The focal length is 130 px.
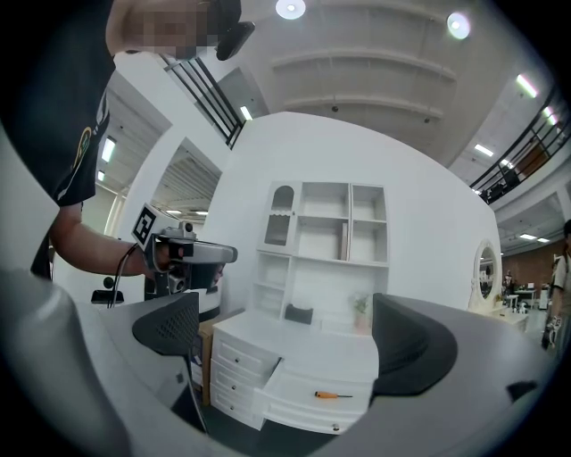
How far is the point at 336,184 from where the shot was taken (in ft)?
3.59

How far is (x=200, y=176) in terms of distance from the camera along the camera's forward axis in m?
2.29

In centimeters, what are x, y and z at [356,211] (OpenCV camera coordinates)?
(70.1, -16.0, 120.5)

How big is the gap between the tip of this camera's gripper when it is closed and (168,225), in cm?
23.1

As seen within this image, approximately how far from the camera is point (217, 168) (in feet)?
5.86

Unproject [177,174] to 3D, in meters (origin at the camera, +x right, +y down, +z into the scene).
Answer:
(-2.177, -1.115, 2.253)

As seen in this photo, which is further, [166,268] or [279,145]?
[279,145]

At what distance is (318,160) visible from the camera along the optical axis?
59.24 inches

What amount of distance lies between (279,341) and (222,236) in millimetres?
1272

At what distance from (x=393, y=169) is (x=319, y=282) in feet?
4.95

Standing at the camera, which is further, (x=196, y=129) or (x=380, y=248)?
(x=196, y=129)

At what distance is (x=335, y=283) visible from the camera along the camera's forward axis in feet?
3.48

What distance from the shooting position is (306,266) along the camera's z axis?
1171 millimetres

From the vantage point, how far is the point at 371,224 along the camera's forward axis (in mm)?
966

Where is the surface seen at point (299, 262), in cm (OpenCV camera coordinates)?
(14.1, 31.1, 119.5)

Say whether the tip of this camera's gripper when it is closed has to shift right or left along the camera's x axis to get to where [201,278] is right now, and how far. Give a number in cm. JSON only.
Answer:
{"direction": "left", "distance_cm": 14.7}

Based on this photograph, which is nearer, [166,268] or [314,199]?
[166,268]

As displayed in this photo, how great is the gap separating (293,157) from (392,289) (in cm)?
177.9

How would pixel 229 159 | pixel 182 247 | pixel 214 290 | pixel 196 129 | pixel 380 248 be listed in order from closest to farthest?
pixel 182 247, pixel 380 248, pixel 214 290, pixel 196 129, pixel 229 159

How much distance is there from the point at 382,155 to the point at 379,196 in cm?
76.2

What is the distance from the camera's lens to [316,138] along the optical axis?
5.355ft

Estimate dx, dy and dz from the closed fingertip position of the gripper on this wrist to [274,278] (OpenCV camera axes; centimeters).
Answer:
(-8.2, 41.4, 112.2)

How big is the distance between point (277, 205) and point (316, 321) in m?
1.03

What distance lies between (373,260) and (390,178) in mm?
939

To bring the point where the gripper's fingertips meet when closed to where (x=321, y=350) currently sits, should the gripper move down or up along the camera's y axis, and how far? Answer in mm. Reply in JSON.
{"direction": "down", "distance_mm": 586}

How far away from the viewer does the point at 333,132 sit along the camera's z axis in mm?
1606

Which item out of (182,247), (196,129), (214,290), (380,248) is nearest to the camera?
(182,247)
